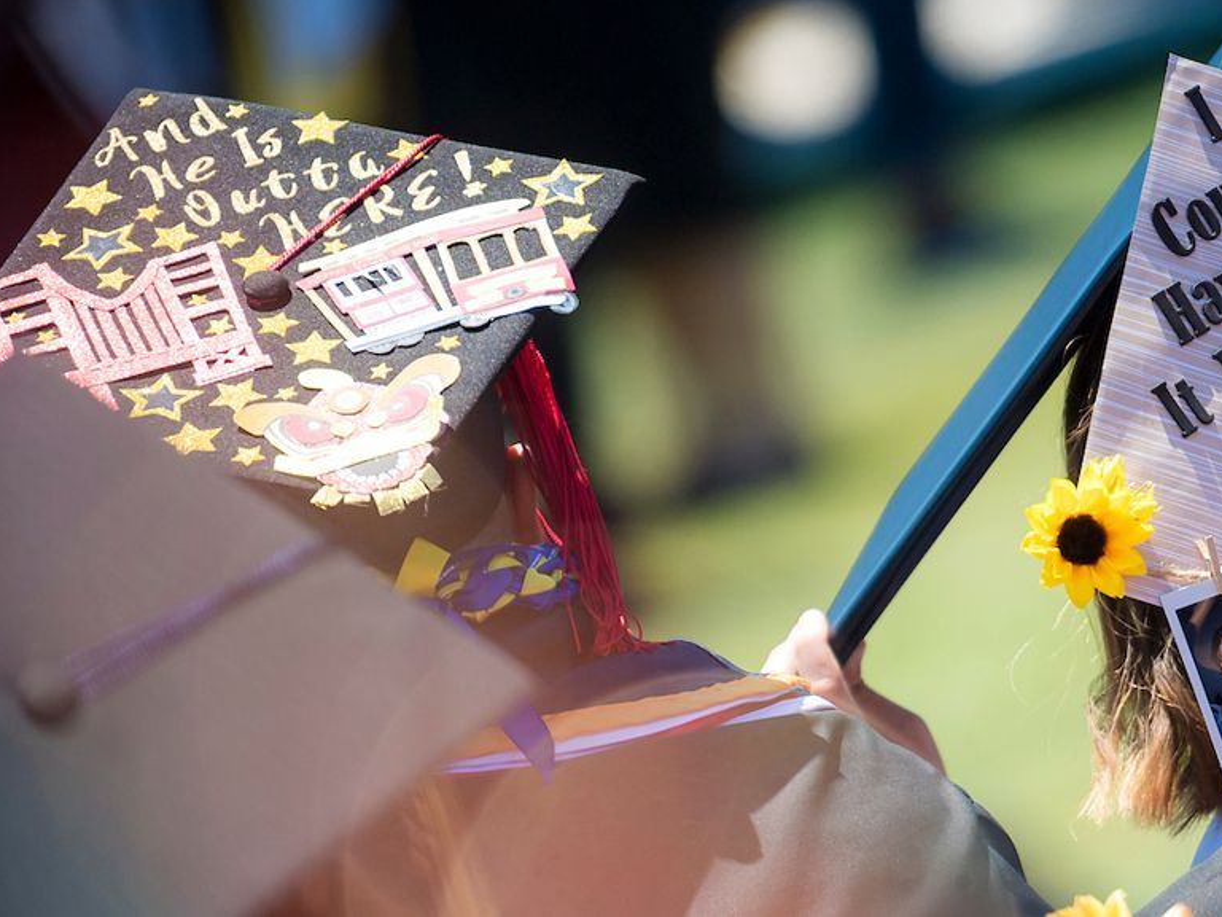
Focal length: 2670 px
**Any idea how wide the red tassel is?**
3 centimetres

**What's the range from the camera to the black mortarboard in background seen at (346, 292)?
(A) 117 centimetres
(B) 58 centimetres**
(A) 117 centimetres

